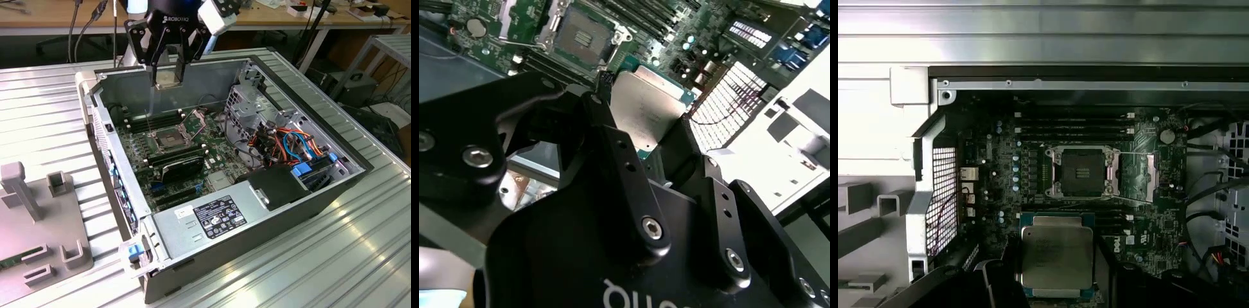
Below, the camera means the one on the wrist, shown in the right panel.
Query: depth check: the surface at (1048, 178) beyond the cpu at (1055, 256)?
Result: yes
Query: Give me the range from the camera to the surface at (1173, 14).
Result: 35.6 centimeters
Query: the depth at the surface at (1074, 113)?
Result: 34.6 centimeters
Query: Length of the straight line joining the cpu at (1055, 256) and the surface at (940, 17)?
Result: 37.0 centimeters
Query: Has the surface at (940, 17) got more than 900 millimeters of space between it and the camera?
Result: no
